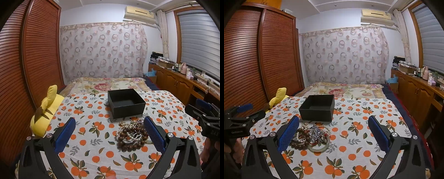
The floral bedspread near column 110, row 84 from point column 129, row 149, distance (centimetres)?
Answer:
About 118.3 cm.
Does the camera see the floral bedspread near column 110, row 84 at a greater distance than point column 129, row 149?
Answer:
Yes.
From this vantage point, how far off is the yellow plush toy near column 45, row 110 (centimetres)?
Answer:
About 44.7 cm.
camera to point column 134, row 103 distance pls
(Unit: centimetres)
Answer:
About 38.8 cm.
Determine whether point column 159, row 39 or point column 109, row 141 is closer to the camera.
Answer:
Point column 109, row 141.
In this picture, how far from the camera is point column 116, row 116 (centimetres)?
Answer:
About 30.3 cm.
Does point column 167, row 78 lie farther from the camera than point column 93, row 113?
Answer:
Yes.
